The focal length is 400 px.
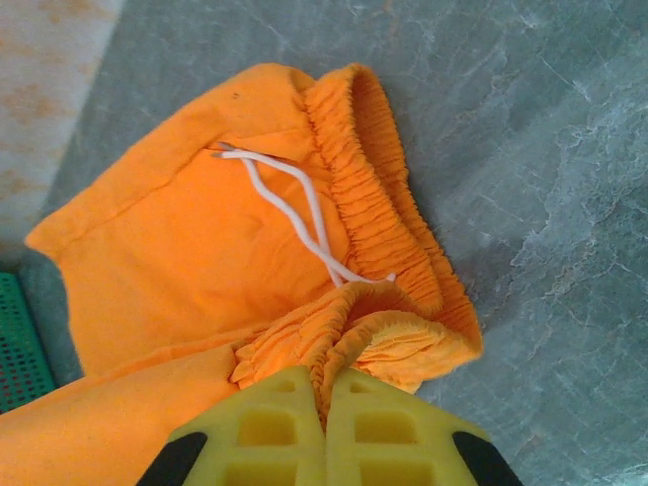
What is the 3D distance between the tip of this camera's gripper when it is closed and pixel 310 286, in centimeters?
16.0

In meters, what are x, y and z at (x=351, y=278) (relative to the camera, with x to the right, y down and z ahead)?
(0.013, 0.022, 0.222)

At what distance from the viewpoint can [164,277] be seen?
0.34 m

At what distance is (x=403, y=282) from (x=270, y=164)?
0.12 meters

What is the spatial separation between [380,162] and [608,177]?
109 mm

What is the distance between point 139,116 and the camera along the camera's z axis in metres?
0.39

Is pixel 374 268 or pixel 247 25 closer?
pixel 374 268

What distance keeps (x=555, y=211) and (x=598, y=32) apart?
0.259ft

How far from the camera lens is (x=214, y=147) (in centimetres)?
30.1

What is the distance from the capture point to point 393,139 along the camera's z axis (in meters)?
0.23

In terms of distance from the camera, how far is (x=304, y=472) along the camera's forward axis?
0.05 meters

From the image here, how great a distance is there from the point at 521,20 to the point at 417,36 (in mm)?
54

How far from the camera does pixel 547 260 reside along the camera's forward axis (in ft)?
0.62

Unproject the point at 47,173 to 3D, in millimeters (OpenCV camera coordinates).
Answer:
(-403, -95, 562)

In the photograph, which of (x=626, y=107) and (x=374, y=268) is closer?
(x=626, y=107)

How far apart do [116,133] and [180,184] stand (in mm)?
159

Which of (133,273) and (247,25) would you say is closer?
(247,25)

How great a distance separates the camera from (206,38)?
0.33m

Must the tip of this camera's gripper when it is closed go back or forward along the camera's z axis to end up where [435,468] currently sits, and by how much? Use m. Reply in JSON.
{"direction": "back", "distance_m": 0.037}

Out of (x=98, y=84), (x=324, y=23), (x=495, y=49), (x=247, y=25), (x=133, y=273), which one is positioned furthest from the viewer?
(x=98, y=84)

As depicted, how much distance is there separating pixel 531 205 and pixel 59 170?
1.854ft

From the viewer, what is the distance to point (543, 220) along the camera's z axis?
0.621 ft

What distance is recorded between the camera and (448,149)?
0.21 meters

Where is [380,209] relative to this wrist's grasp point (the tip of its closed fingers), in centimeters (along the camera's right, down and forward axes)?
(2.8, -5.2, 12.1)

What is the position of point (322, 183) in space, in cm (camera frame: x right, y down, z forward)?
(-0.3, -3.3, 23.7)

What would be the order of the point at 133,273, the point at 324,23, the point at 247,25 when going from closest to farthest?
the point at 324,23, the point at 247,25, the point at 133,273

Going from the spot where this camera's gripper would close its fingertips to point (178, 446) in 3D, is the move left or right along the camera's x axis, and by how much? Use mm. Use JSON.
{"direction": "left", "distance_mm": 23}
